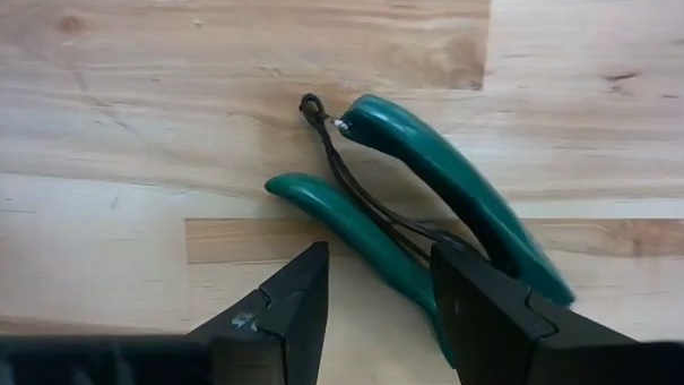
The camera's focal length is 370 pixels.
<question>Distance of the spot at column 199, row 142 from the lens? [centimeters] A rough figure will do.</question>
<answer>Close to 12 centimeters.</answer>
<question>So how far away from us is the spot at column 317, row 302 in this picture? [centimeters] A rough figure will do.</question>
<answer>The camera is 8 centimeters from the spot at column 317, row 302.</answer>
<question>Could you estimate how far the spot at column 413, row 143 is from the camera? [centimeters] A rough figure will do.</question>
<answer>The spot at column 413, row 143 sits about 11 centimeters away.</answer>
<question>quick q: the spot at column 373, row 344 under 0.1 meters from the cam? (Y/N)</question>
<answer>N</answer>
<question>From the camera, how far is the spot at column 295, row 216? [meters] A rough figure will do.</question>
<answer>Approximately 0.13 meters.</answer>
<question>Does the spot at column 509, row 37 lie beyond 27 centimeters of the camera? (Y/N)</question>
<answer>N</answer>
